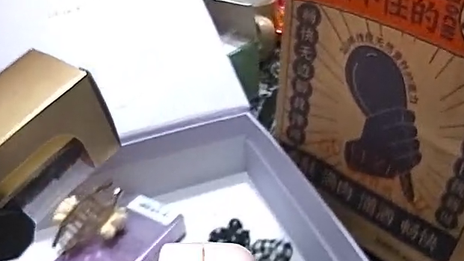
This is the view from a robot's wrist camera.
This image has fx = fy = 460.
Question: If an opening were sized for the brown paper bag at (430, 13) but the gold hair clip needed to pass through, would it be too wide or too narrow?
Answer: too wide

Question: If both were equally far from the lens, would the brown paper bag at (430, 13) block less of the view behind it than the gold hair clip?
Answer: no

Question: If you guide a person sharing the camera's view toward the gold hair clip by clock directions, with 12 straight ahead, is it closer to 9 o'clock or 3 o'clock?
Answer: 9 o'clock

